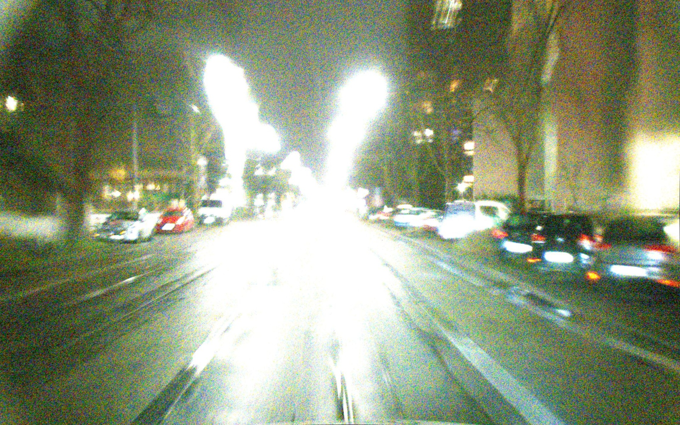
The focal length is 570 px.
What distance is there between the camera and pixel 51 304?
9.48 metres

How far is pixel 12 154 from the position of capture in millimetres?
33910

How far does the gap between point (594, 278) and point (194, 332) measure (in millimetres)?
7135

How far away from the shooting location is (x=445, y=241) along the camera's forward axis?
24.2m

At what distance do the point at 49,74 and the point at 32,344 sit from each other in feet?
55.2

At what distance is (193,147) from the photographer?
39569 millimetres

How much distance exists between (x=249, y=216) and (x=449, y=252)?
48729mm

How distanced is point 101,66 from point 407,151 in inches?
1203

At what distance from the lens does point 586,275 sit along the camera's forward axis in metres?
10.3

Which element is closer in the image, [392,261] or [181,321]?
[181,321]

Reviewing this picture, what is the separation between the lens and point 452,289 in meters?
11.2

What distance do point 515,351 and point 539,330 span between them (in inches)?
50.2

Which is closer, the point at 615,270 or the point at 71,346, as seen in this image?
the point at 71,346

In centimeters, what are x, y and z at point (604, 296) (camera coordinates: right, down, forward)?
(458, 147, 1010)

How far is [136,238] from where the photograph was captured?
82.6 ft

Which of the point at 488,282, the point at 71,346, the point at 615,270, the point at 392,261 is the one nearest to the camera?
the point at 71,346

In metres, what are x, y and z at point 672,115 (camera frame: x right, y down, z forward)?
(14.14, -3.84, 24.70)

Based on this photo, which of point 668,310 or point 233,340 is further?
point 668,310

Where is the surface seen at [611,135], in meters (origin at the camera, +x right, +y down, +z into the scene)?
(15.10, -3.99, 32.49)

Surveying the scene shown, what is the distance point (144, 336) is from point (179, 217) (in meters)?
28.3

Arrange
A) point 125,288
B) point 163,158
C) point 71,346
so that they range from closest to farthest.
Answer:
point 71,346, point 125,288, point 163,158

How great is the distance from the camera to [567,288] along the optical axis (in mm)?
11423

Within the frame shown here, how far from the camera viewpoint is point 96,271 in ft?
46.3
